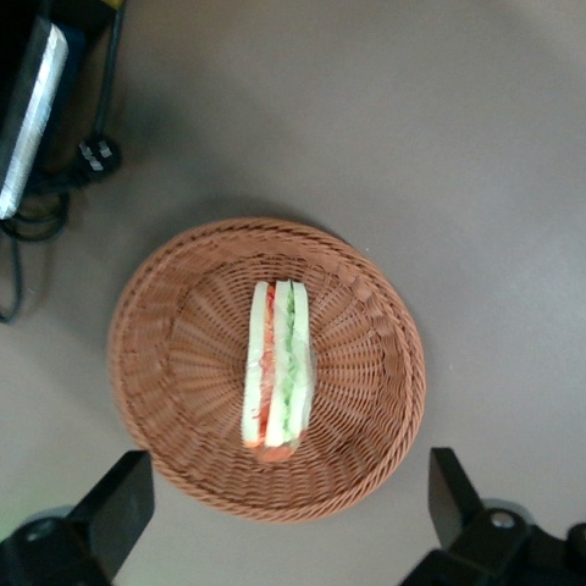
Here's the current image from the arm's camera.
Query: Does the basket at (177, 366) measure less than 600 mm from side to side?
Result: Yes.
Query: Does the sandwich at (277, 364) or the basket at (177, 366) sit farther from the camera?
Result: The basket.
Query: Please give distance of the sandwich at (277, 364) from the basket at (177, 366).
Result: About 148 mm.
